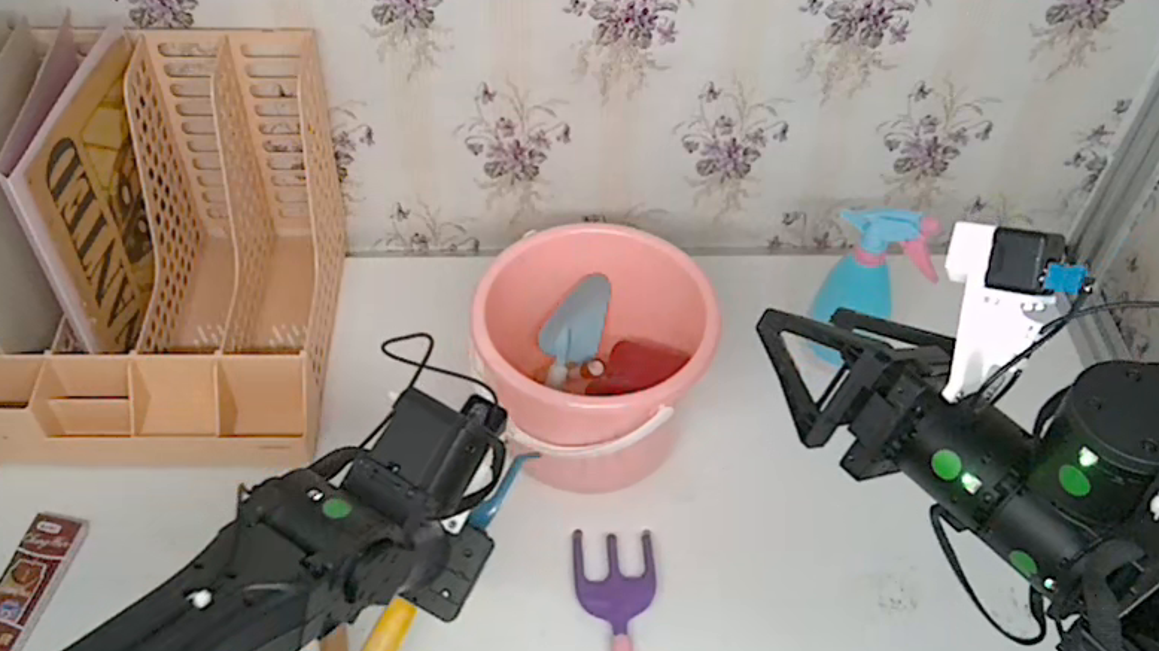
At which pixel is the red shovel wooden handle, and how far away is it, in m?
(630, 365), 0.996 m
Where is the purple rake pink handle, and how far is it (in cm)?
(620, 595), 95.4 cm
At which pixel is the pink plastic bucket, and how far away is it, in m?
(592, 340), 1.045 m
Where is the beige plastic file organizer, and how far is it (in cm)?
(237, 170), 108.0 cm
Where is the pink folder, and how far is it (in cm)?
(69, 69), 94.8 cm
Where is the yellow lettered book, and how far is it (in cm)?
(90, 191), 97.2 cm
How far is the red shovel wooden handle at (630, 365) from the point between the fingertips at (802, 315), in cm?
37.1
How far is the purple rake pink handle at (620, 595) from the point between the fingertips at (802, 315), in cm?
40.5
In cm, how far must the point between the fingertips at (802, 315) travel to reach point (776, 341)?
4.7
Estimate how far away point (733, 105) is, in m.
1.14
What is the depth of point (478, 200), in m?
1.22
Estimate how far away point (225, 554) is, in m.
0.53
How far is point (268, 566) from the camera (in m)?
0.55
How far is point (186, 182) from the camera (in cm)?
116.3
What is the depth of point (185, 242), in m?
1.17
